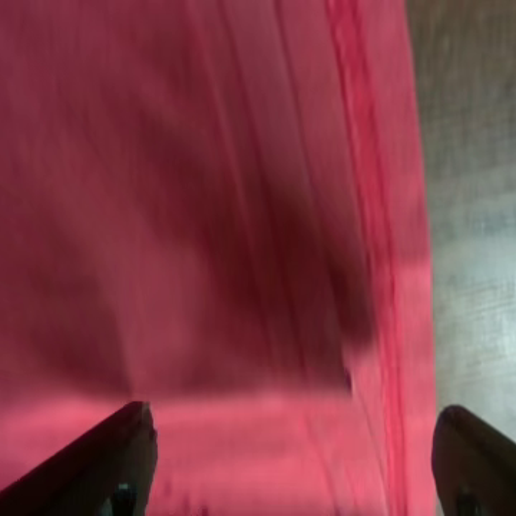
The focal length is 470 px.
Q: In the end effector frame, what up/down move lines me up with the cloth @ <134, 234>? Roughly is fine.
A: Up 0.03 m.
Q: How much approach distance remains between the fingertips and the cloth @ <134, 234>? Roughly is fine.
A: 0.02 m.
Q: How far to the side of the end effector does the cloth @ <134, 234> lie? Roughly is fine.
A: Left 0.03 m.
